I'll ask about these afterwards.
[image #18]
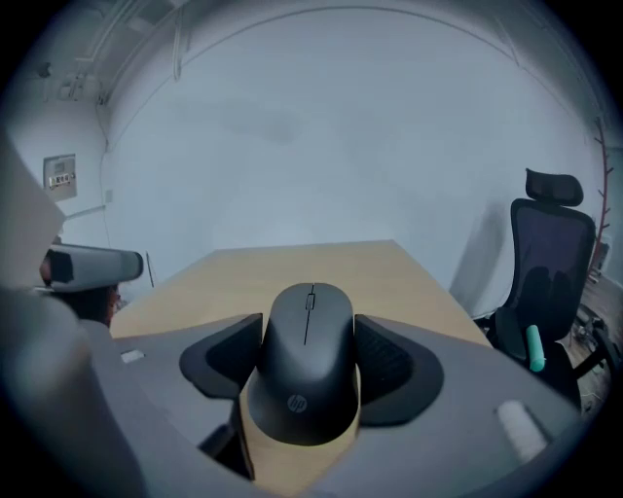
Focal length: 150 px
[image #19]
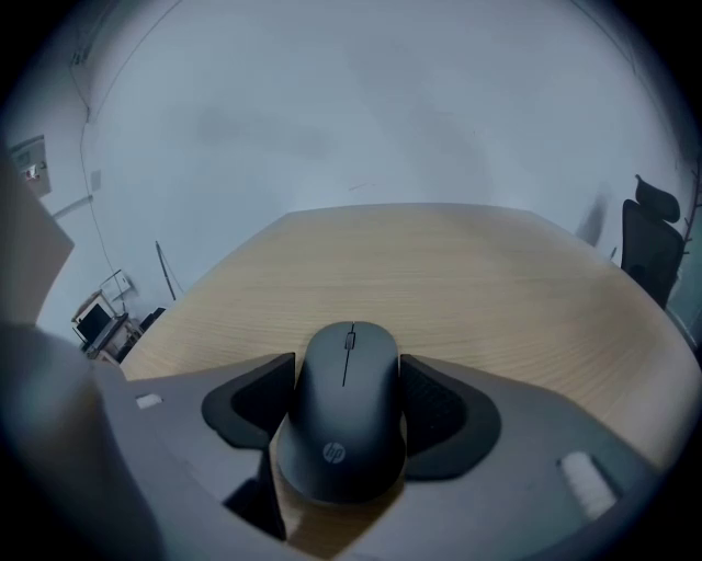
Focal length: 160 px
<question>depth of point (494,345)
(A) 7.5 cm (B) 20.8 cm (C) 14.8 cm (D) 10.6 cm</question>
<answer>(D) 10.6 cm</answer>
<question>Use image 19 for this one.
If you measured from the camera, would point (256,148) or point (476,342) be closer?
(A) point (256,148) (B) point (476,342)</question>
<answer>(B) point (476,342)</answer>
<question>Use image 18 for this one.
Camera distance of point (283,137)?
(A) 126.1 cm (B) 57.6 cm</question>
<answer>(B) 57.6 cm</answer>
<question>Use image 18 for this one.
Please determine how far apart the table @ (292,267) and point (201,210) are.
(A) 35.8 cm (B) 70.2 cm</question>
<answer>(B) 70.2 cm</answer>
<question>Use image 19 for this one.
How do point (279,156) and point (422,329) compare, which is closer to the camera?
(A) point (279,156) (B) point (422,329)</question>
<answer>(B) point (422,329)</answer>
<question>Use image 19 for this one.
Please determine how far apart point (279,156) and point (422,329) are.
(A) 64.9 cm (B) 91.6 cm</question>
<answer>(A) 64.9 cm</answer>
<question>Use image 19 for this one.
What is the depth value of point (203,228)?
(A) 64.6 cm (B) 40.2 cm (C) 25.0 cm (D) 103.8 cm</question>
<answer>(A) 64.6 cm</answer>
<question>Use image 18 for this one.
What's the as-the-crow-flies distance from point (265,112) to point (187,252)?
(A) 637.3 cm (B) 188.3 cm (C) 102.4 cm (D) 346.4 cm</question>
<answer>(C) 102.4 cm</answer>
